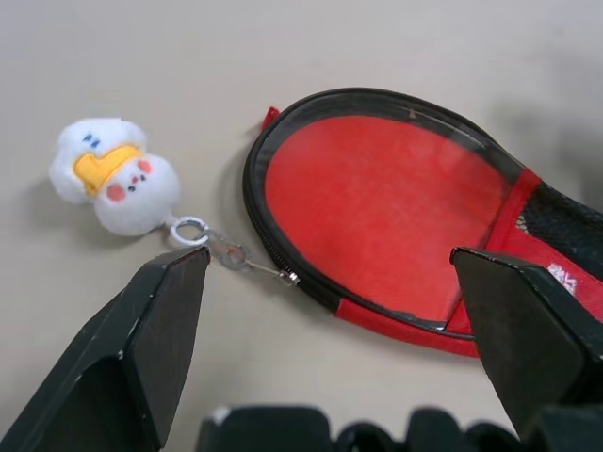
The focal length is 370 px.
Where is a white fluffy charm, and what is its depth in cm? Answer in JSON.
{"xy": [104, 169], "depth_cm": 15.2}
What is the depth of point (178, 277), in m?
0.080
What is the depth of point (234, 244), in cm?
19.0
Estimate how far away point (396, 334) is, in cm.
17.4
